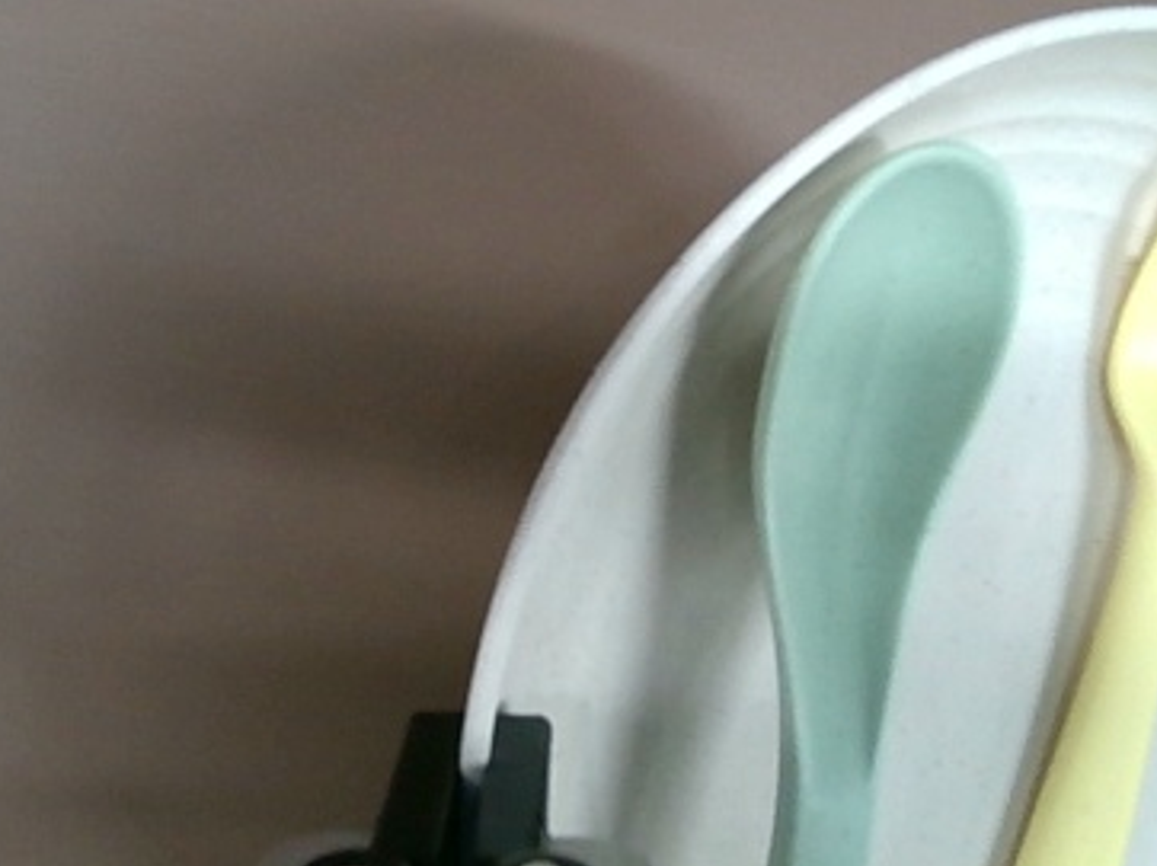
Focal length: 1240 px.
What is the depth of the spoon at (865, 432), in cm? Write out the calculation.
Actual size ≈ 8.9 cm
Edges: (780, 756), (942, 144)
Size in the image = √((942 − 780)² + (756 − 144)²) = 633 px
Distance = focal length × actual size / size in the image = 1240 × 8.9 / 633 = 17.4 cm
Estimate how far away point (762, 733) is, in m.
0.189
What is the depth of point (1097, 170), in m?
0.189
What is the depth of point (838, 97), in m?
0.277
